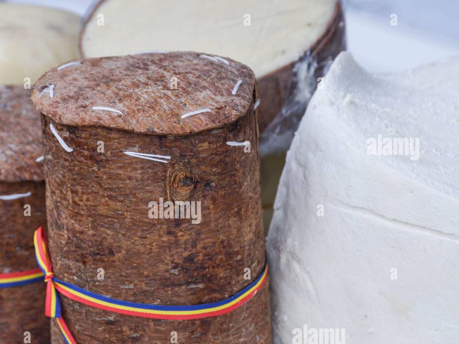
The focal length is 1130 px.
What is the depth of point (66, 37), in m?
0.821
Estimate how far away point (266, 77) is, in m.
0.639
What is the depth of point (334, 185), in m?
0.553
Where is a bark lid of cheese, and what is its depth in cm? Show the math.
Pixel: (148, 91)
Opposite edges: (32, 95), (252, 91)
Apparent span = √((252 − 32)² + (95 − 91)²) = 220 px
Real span ≈ 10.0 cm
Depth = focal length × real span ÷ apparent span = 1130 × 10.0 ÷ 220 = 51.4 cm
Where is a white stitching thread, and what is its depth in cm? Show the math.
Pixel: (148, 156)
Opposite edges: (123, 152), (169, 160)
Apparent span = √((169 − 123)² + (160 − 152)²) = 47 px
Real span ≈ 2.1 cm
Depth = focal length × real span ÷ apparent span = 1130 × 2.1 ÷ 47 = 50.5 cm
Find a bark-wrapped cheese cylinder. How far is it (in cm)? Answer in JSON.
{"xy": [148, 250], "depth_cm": 52.0}
